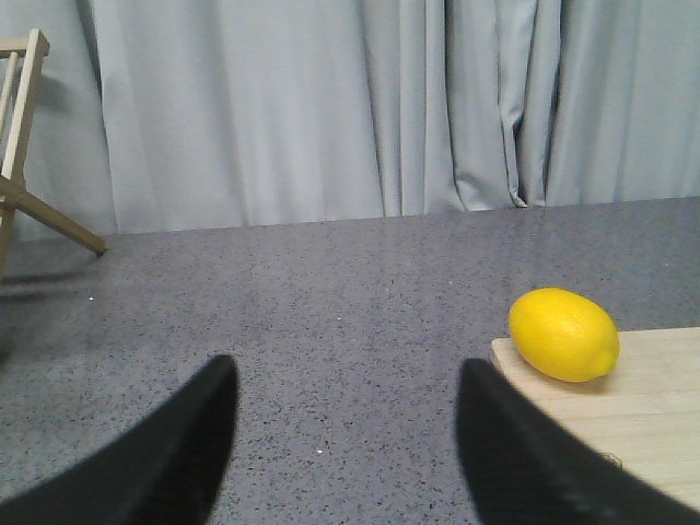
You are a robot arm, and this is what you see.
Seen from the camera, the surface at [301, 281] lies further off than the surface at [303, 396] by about 18 cm.
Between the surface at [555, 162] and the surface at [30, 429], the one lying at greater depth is the surface at [555, 162].
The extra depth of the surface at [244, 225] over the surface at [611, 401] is 38 cm.
